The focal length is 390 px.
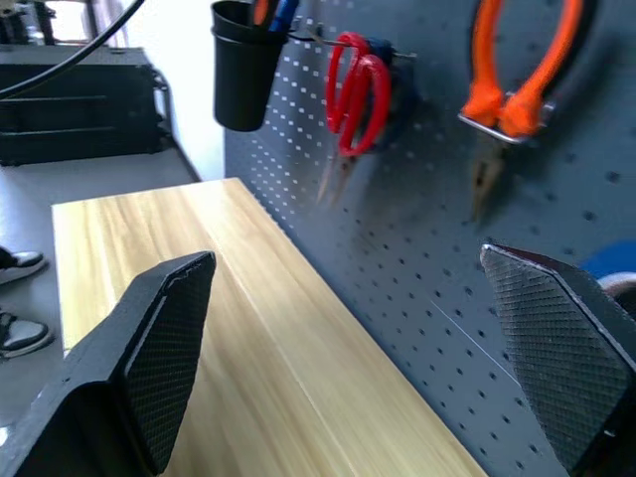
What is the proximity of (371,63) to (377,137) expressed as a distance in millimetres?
78

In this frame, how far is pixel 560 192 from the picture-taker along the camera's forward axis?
218mm

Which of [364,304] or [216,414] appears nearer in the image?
[216,414]

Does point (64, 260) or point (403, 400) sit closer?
point (403, 400)

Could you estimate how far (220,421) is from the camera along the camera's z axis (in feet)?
1.139

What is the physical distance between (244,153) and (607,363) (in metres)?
0.684

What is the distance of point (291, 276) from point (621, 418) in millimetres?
456

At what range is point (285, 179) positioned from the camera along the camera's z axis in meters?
0.575

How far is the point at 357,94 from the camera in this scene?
291 mm

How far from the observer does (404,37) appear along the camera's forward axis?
0.965ft

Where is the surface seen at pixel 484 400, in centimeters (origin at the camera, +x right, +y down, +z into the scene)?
(14.5, 14.0, 32.6)

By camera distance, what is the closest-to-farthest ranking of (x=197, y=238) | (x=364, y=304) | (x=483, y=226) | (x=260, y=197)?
1. (x=483, y=226)
2. (x=364, y=304)
3. (x=197, y=238)
4. (x=260, y=197)

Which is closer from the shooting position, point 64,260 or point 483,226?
point 483,226

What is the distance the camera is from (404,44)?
11.63 inches

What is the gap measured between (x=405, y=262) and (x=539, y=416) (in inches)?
11.21

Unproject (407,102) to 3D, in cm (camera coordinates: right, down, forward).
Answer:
(7.4, -10.3, 30.3)

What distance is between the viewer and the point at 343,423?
1.159 feet

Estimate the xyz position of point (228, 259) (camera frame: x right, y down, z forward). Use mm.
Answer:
(-114, 33, 529)

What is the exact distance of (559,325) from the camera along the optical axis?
0.239 ft

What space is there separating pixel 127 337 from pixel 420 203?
284 mm

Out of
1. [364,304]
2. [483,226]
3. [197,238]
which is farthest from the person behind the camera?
[197,238]

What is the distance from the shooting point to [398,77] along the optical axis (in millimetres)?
305

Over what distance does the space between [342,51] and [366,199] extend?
0.144m
